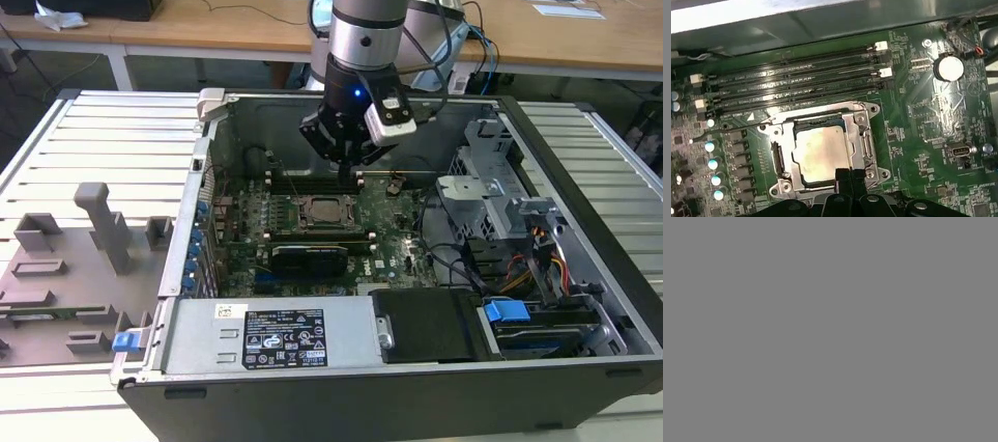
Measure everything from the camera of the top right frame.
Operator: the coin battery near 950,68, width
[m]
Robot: around 0.024m
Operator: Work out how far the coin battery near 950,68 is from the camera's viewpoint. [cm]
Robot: around 21.8cm
